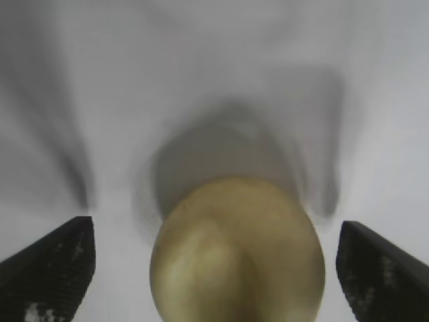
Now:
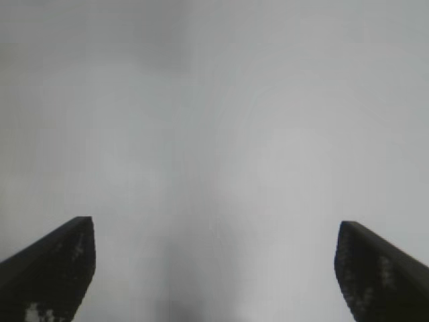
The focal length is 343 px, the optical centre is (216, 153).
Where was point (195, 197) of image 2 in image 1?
out of view
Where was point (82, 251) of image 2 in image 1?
on the gripper
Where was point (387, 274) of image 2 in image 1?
on the gripper
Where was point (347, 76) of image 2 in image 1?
out of view
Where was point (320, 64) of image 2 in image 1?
out of view
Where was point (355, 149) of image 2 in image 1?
out of view
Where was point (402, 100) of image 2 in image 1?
out of view
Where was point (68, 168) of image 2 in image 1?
hidden
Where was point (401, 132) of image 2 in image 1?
out of view
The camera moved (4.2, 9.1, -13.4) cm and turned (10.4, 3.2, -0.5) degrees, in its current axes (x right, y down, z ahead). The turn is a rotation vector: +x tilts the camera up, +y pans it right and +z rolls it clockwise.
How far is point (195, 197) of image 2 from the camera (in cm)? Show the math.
Match in image 1: out of view, so can't triangulate
Estimated depth ≈ 28.9 cm
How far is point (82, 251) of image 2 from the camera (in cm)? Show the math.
Match in image 1: it moves with the camera, so can't triangulate
Estimated depth ≈ 10.9 cm
